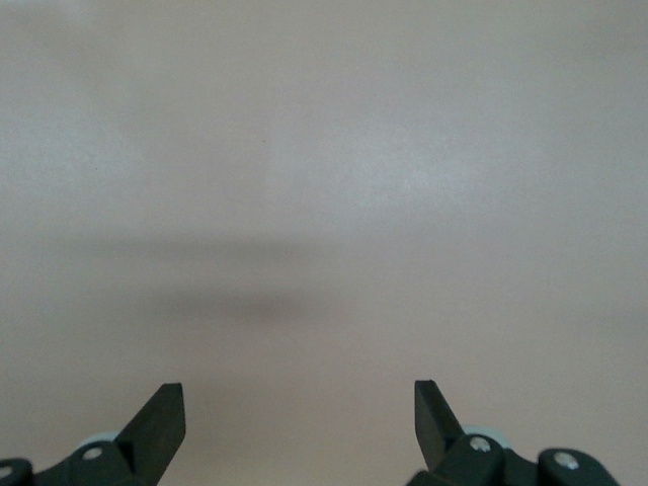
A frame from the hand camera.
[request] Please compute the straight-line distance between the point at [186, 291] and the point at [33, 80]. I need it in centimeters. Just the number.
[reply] 37.1
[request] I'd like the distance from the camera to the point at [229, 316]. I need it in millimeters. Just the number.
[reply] 586
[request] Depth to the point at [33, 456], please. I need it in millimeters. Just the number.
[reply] 619
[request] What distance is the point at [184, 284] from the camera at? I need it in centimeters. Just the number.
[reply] 58.3
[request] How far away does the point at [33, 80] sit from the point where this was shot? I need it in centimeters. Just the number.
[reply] 55.6
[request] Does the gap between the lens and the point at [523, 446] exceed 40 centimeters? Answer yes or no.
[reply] Yes
